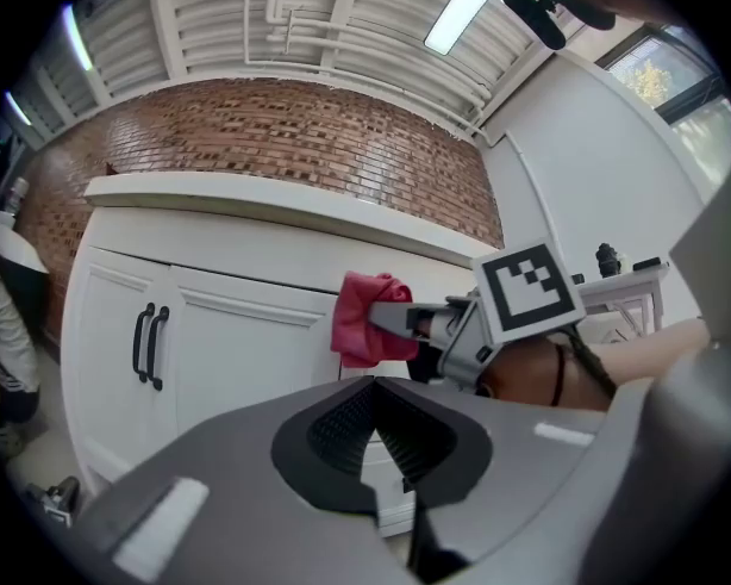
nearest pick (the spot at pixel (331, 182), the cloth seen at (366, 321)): the cloth seen at (366, 321)
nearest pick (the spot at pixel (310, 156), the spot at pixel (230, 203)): the spot at pixel (230, 203)
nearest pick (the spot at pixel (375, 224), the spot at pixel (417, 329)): the spot at pixel (417, 329)
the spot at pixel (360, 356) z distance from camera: 19 cm
